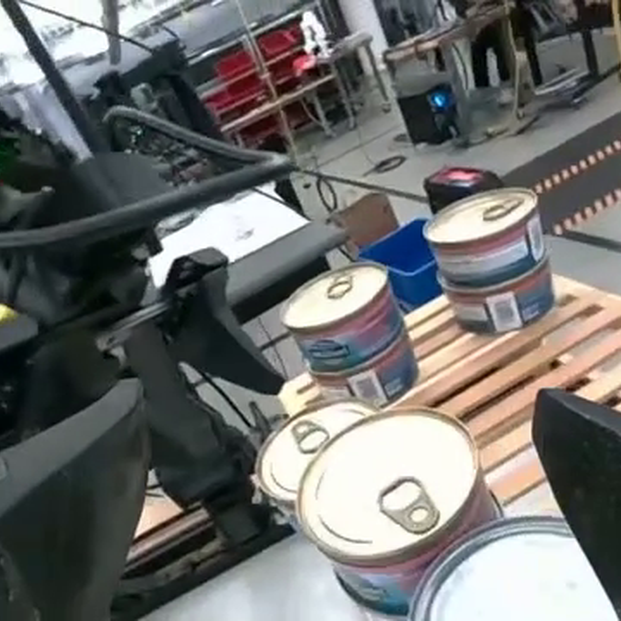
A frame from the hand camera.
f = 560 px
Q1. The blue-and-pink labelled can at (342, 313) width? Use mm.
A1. About 75 mm, judging by the image.

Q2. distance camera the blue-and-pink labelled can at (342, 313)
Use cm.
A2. It's about 38.7 cm away.

